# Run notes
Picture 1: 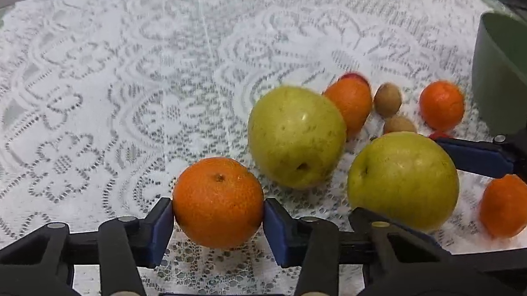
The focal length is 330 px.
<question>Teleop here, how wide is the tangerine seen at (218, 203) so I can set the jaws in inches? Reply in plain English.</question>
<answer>A grasp on the tangerine seen at (218, 203) requires a jaw opening of about 1.6 inches.</answer>
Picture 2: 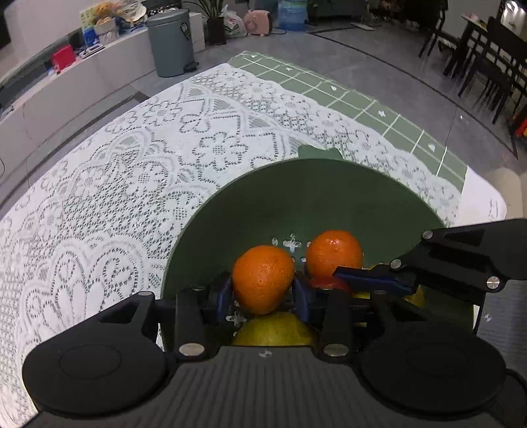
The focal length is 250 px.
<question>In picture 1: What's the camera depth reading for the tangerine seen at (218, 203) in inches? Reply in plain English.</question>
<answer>The depth of the tangerine seen at (218, 203) is 5.2 inches.</answer>
